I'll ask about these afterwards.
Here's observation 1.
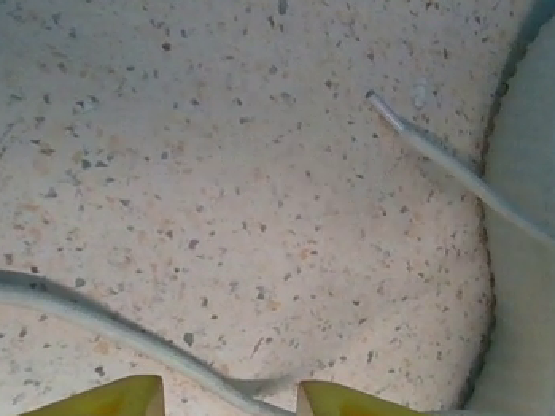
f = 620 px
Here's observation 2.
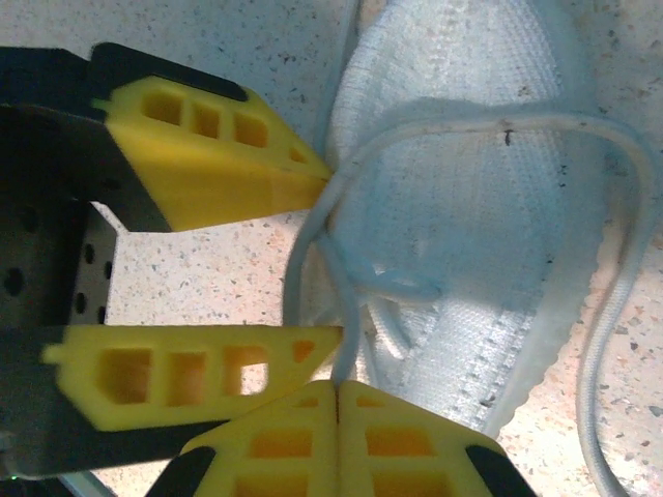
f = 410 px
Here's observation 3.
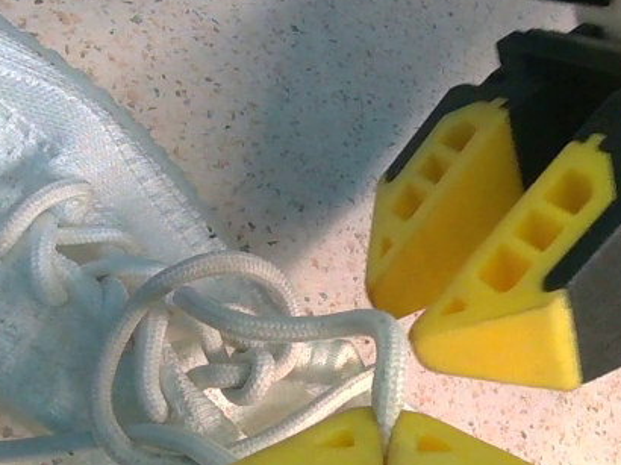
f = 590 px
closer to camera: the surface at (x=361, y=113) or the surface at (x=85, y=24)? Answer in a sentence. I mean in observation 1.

Out of the surface at (x=361, y=113) and the surface at (x=85, y=24), closest to the camera is the surface at (x=85, y=24).

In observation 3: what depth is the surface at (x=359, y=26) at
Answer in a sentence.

Relative to the camera, the surface at (x=359, y=26) sits at a depth of 0.293 m.

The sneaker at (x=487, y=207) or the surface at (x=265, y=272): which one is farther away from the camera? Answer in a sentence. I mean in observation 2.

Seen from the camera, of the sneaker at (x=487, y=207) and the surface at (x=265, y=272) the further one is the surface at (x=265, y=272).

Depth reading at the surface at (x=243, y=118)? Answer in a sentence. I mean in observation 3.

Looking through the camera, the surface at (x=243, y=118) is about 0.238 m away.

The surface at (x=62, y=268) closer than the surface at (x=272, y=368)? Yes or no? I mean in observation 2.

No.

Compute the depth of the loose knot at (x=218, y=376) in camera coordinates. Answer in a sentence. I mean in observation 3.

From where the picture was taken, the loose knot at (x=218, y=376) is about 0.134 m away.

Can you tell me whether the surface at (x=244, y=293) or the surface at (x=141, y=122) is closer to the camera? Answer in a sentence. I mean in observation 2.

Of the surface at (x=244, y=293) and the surface at (x=141, y=122), the lower depth value goes to the surface at (x=141, y=122).

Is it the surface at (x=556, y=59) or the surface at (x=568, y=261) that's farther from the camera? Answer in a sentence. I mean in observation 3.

Of the surface at (x=556, y=59) and the surface at (x=568, y=261), the one farther from the camera is the surface at (x=556, y=59).

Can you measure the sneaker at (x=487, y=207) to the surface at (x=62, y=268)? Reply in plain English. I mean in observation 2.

Straight-line distance, the sneaker at (x=487, y=207) to the surface at (x=62, y=268): 0.120 m.

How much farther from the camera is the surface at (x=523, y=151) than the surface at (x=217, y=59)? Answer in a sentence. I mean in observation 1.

Relative to the camera, the surface at (x=523, y=151) is deeper than the surface at (x=217, y=59) by 0.053 m.

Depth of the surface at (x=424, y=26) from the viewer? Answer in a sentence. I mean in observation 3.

The photo places the surface at (x=424, y=26) at a depth of 0.323 m.

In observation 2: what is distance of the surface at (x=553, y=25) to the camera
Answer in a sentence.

In camera coordinates, the surface at (x=553, y=25) has a depth of 0.103 m.

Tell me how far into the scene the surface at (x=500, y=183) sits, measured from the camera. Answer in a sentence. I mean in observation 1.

The estimated depth of the surface at (x=500, y=183) from the camera is 0.237 m.

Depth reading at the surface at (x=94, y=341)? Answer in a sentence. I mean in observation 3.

Seen from the camera, the surface at (x=94, y=341) lies at a depth of 0.141 m.

